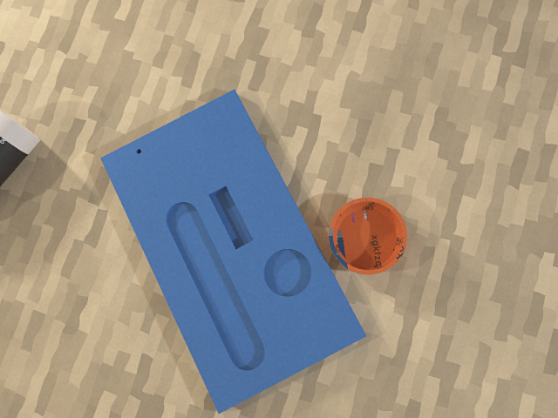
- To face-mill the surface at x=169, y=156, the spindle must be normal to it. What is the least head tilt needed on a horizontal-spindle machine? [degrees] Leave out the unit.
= 90
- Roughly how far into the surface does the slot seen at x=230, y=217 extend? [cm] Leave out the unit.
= 0.8
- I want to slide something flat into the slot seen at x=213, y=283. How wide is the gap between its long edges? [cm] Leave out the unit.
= 2.6
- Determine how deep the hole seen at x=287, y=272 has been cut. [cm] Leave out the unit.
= 0.5
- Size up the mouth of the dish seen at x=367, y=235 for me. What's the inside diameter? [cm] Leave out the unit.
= 5.2
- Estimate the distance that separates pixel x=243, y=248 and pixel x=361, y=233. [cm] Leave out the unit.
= 9.1
